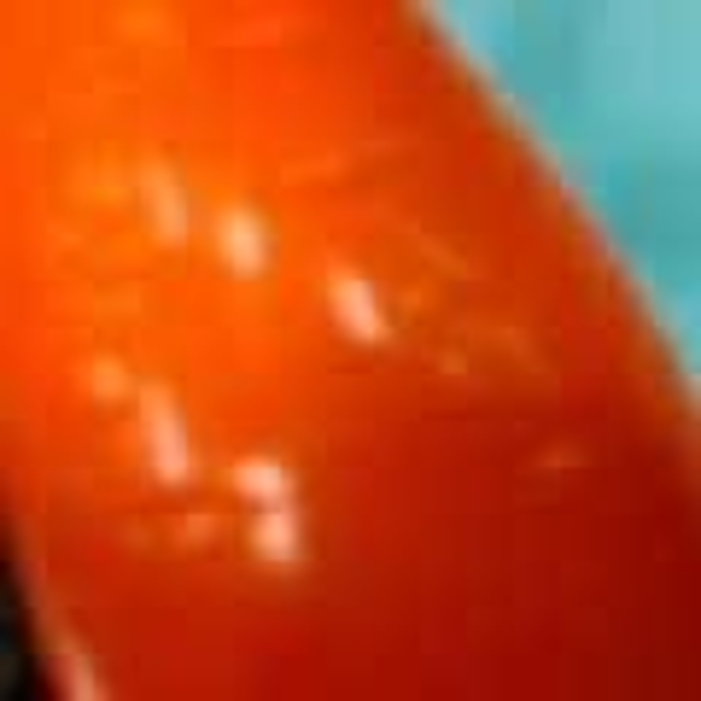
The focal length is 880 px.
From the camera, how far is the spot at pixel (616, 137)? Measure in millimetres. 140 mm
